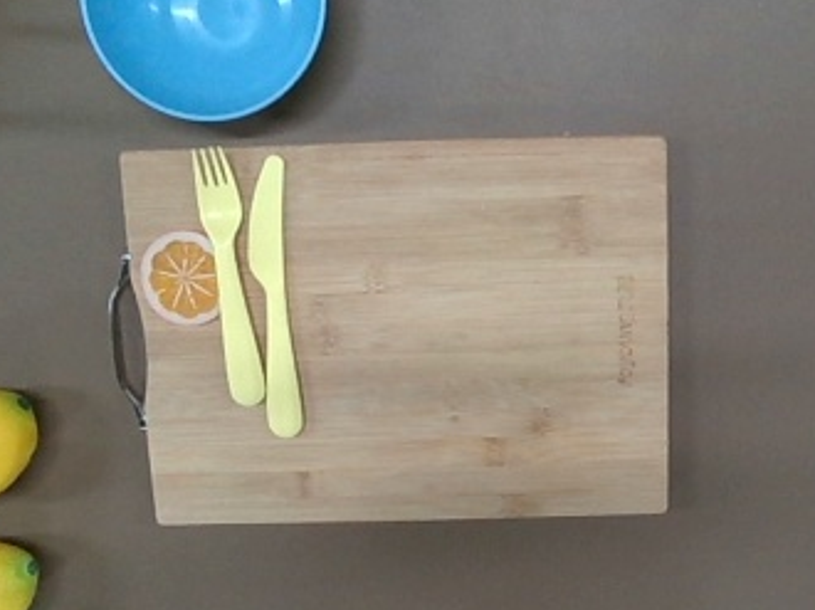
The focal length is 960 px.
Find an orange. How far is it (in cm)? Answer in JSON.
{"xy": [179, 263], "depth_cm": 57.9}
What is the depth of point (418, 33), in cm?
57.0
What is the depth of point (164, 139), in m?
0.58
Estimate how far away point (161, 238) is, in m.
0.58
